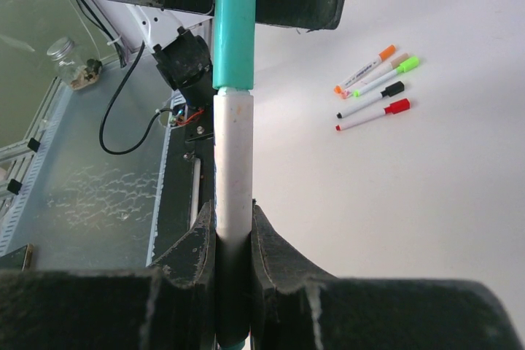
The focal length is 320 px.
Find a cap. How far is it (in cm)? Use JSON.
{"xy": [399, 106], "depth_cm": 44.3}
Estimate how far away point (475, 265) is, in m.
0.318
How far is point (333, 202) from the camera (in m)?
0.412
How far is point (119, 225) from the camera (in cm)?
52.3
